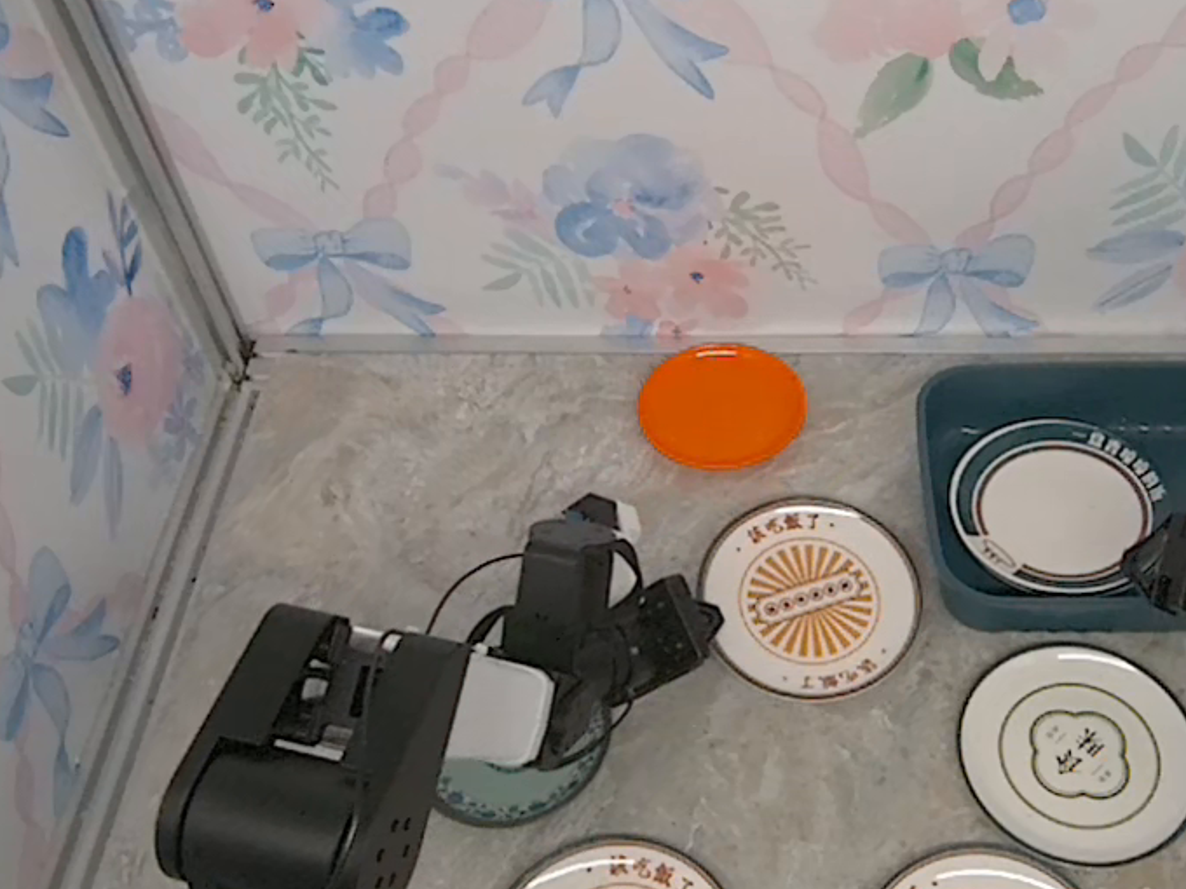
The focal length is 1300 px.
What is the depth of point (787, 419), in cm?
116.0
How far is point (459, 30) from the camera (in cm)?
102.1
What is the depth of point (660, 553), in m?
1.084
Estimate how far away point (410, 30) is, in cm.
102.2
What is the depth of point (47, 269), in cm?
98.2
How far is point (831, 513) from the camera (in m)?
1.071
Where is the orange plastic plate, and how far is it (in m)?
(708, 407), 1.183 m
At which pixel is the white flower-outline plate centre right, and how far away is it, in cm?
(1071, 753), 96.3 cm
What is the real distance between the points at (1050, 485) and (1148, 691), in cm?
20.5
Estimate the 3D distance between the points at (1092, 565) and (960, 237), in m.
0.330
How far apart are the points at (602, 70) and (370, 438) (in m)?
0.383
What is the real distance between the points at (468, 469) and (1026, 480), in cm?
48.3
